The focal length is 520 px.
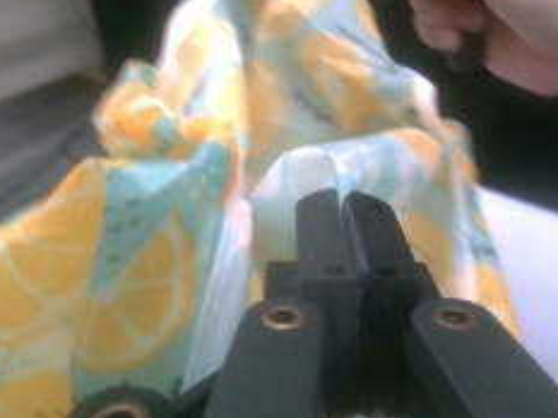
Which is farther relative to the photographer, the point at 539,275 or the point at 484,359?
the point at 539,275

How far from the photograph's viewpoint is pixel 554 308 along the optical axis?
42.3cm

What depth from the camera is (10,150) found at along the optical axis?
1740 mm

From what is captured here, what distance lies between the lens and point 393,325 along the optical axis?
0.265 ft

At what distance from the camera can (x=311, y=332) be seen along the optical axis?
0.068m

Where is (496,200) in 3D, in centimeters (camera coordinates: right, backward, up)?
(22.6, -53.6, 0.9)

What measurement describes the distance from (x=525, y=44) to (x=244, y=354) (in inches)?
10.32

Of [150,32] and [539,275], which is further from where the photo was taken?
[150,32]

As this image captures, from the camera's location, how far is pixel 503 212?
0.519 metres

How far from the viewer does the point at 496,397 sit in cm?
5.6

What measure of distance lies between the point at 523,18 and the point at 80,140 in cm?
178.0

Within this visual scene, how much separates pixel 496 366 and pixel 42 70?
5.824 ft

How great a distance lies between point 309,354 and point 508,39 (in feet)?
0.856

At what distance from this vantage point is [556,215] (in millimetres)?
524

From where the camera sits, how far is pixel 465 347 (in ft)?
0.211

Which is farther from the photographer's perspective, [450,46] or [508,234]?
[508,234]

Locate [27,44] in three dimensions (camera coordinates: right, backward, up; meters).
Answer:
(-0.740, -1.531, 0.486)

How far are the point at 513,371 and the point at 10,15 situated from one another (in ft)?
5.559

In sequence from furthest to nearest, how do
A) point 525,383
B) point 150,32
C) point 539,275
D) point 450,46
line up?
1. point 150,32
2. point 539,275
3. point 450,46
4. point 525,383

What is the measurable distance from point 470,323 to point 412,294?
1.2 centimetres

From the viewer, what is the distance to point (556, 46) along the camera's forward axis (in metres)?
0.247

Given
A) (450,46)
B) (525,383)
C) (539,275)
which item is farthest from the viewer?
(539,275)

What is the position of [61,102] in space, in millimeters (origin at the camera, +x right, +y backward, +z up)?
(-835, -2000, 412)
